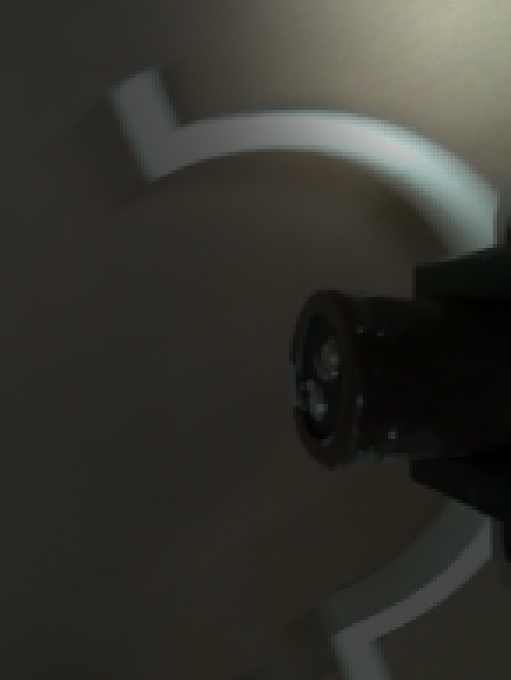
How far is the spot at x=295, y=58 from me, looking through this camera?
~23.6 cm
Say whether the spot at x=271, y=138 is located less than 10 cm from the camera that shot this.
no
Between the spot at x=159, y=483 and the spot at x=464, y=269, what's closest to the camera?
the spot at x=464, y=269
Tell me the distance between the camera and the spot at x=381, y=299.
~14.2 cm
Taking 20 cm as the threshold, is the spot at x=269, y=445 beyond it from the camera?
yes
